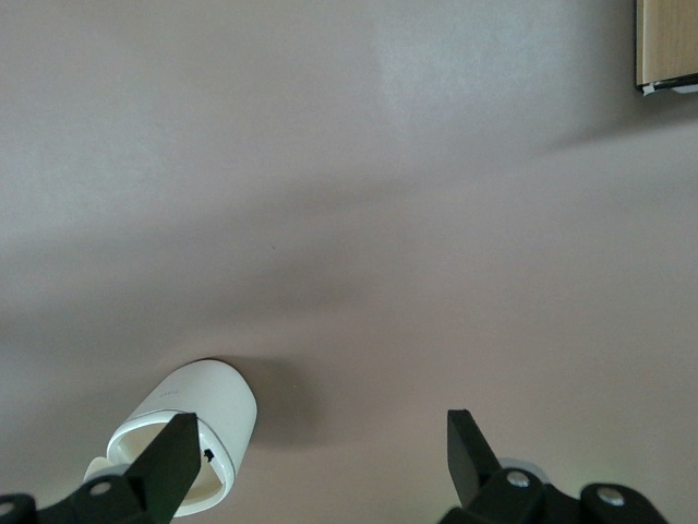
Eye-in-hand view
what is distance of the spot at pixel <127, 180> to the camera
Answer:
about 49.2 cm
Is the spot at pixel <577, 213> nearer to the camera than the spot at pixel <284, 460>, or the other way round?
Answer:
the spot at pixel <577, 213>
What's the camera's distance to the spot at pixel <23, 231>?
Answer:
about 51.9 cm
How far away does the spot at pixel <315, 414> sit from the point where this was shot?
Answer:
about 58.0 cm
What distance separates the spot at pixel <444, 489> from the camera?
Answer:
about 60.9 cm
